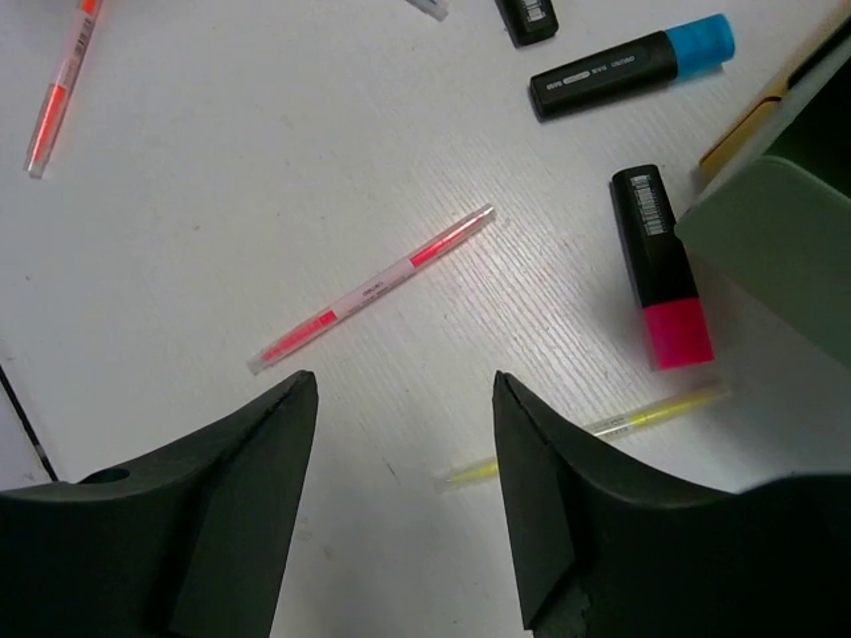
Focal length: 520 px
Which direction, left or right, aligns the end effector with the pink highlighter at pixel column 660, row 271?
right
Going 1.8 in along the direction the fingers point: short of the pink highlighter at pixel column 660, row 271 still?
yes
